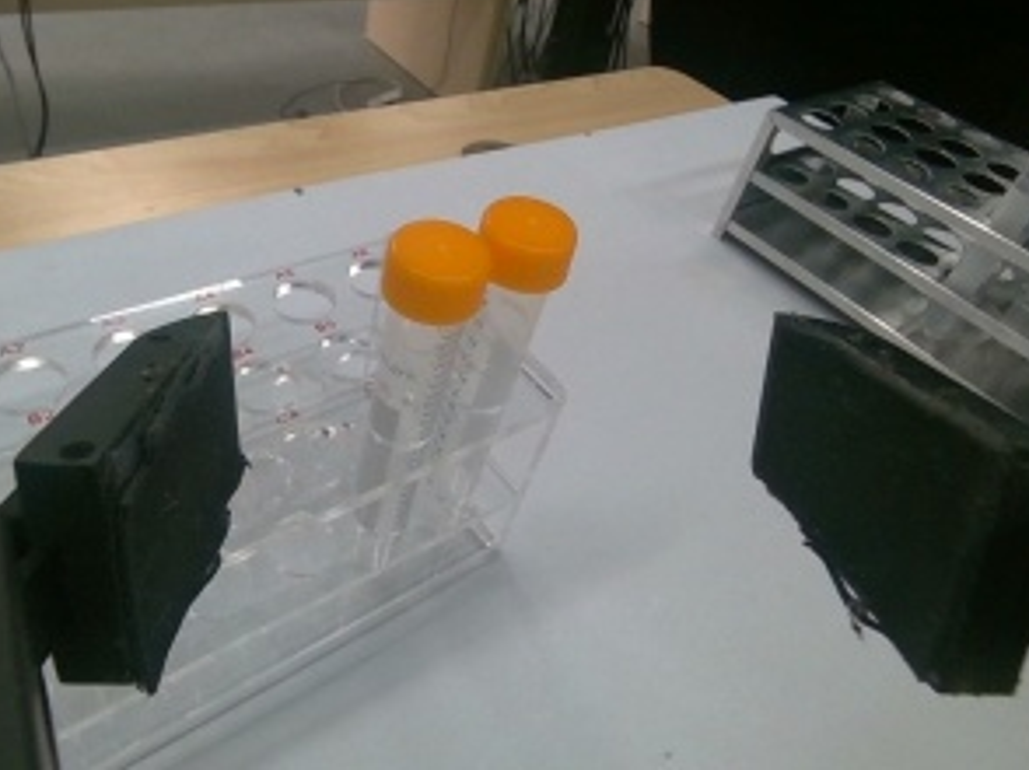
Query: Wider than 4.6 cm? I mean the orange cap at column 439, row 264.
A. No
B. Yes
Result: A
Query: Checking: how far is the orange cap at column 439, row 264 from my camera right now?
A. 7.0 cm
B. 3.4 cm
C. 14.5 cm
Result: C
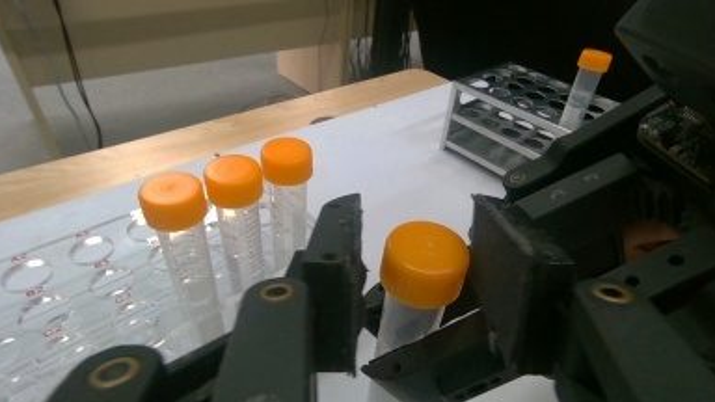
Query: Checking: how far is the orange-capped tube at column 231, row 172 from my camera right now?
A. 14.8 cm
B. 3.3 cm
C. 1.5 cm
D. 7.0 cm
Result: A
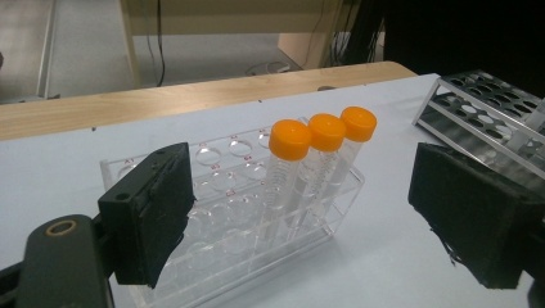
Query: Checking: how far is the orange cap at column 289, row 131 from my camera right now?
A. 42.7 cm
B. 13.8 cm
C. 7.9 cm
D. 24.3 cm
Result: B
